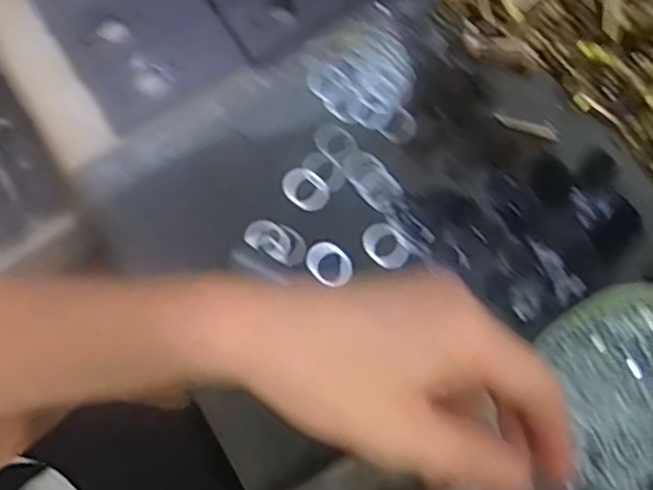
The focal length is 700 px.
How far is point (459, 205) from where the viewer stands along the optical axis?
48.0 centimetres

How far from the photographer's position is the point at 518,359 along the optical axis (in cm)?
29.0

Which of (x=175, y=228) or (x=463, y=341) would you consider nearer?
(x=463, y=341)

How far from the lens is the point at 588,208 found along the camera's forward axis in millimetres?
482

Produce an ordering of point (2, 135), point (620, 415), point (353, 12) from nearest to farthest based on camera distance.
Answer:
point (620, 415), point (353, 12), point (2, 135)

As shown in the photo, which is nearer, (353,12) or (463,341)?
(463,341)

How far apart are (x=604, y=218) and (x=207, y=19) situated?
1.010 feet

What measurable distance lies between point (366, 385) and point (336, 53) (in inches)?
11.25

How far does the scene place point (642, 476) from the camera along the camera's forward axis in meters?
0.444

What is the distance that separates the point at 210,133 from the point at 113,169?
0.070 metres

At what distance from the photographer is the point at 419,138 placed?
0.487 m

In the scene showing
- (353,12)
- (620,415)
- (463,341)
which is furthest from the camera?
(353,12)

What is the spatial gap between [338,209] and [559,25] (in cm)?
20.1

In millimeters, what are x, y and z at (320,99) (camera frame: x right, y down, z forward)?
(-4, -103, 488)

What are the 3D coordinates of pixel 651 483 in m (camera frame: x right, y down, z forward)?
(0.196, 0.143, 0.443)

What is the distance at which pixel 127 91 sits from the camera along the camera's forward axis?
1.558ft

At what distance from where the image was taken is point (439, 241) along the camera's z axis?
18.65 inches

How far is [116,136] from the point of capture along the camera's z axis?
1.535 ft

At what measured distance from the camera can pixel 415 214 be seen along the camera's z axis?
47.8 cm

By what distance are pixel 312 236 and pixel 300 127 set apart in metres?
0.077

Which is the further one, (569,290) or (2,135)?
(2,135)

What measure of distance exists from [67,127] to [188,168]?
8.9 cm

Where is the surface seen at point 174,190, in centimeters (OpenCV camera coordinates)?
(-10.3, -3.7, 46.4)
